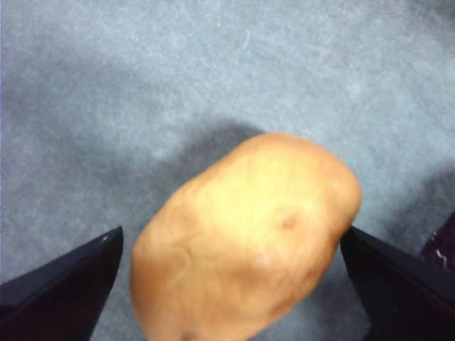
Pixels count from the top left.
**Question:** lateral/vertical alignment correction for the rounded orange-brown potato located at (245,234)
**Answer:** Just 0.4 cm to the right and 1.5 cm up.

